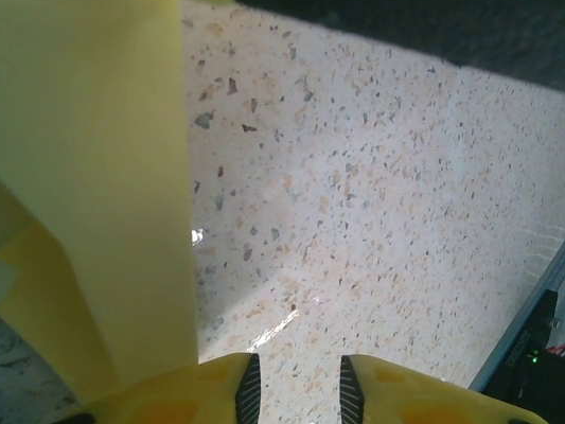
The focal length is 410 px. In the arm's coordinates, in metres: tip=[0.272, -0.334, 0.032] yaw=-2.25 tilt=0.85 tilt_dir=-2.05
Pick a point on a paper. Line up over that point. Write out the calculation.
Paper: at (73, 158)
Where the gripper would land: (238, 334)
Gap right in the picture ≈ -0.034 m
Gap up in the picture ≈ 0.051 m
Picture right, in the arm's axes = (cos(yaw), sin(yaw)) = (cos(-2.25), sin(-2.25)) = (-0.628, -0.778)
Picture up, in the arm's axes = (-sin(yaw), cos(yaw)) = (0.778, -0.628)
Move = gap right · picture right + gap up · picture up = -0.034 · (-0.628, -0.778) + 0.051 · (0.778, -0.628) = (0.061, -0.006) m
New position = tip + move = (0.272, -0.334) + (0.061, -0.006) = (0.333, -0.340) m
Distance to move = √(0.061² + (-0.006)²) = 0.061 m
Lined up before the move (within 0.02 m)? 0.061 ≥ 0.02, so no
